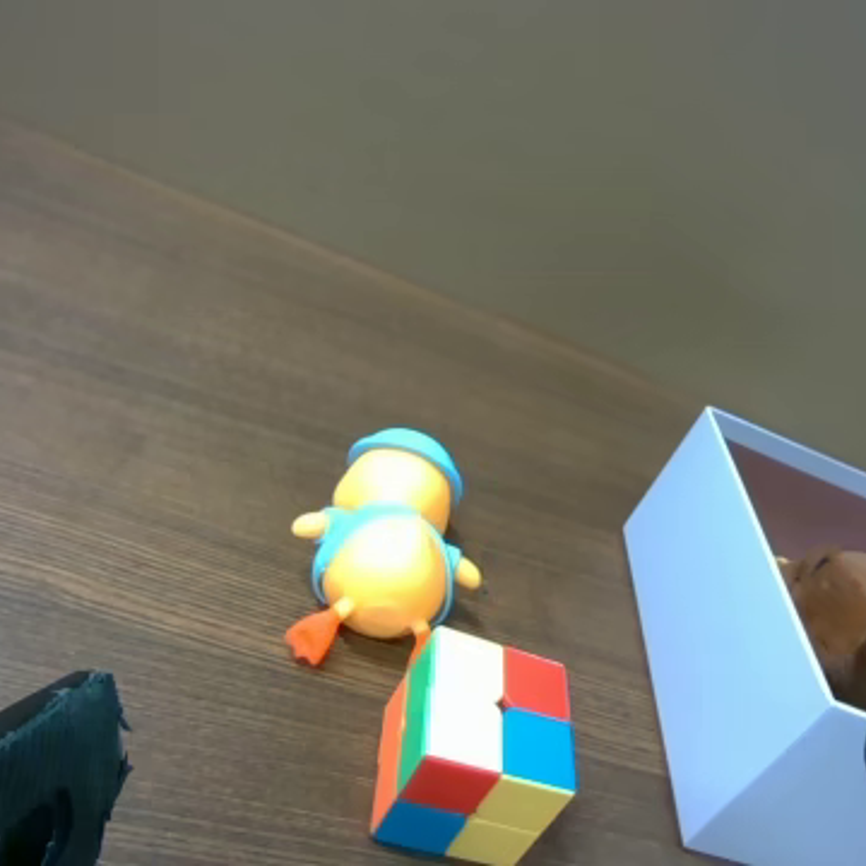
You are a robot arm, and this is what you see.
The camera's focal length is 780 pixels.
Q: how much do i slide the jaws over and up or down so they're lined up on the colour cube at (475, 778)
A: Shift 0.3 inches to the left and 4.6 inches down.
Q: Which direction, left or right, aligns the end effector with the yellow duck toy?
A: My answer: left.
